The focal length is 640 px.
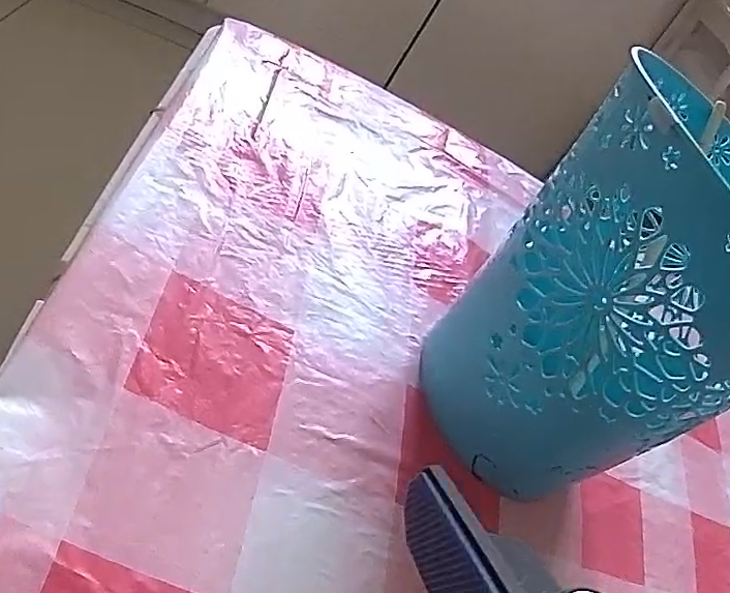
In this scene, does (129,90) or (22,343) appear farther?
(129,90)

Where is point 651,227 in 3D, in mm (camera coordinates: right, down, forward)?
(87, -20, 177)

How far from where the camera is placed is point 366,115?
0.380m

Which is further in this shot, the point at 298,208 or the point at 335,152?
the point at 335,152

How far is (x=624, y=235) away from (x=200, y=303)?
152 mm

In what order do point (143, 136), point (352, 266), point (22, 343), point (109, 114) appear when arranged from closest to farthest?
point (22, 343) < point (143, 136) < point (352, 266) < point (109, 114)

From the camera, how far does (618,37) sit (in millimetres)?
1004

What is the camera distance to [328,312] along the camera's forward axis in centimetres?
26.8

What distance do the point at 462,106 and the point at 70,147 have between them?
71.1cm

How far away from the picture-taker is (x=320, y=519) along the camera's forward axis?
0.210m

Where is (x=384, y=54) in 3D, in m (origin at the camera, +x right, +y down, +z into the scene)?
(0.052, -0.438, 1.111)

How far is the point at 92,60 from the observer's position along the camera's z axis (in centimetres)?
95.4

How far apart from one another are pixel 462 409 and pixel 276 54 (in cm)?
23.9

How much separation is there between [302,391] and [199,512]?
66mm

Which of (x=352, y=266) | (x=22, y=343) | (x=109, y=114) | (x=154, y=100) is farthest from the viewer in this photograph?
(x=154, y=100)

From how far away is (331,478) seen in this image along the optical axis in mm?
222

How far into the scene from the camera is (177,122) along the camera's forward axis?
277mm

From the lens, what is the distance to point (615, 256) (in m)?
0.190

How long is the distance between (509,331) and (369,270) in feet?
0.292

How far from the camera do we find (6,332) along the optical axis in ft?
2.027

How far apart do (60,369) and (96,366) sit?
13mm

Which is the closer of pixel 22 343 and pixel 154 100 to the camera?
pixel 22 343

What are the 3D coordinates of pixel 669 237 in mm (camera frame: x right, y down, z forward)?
(92, -17, 173)
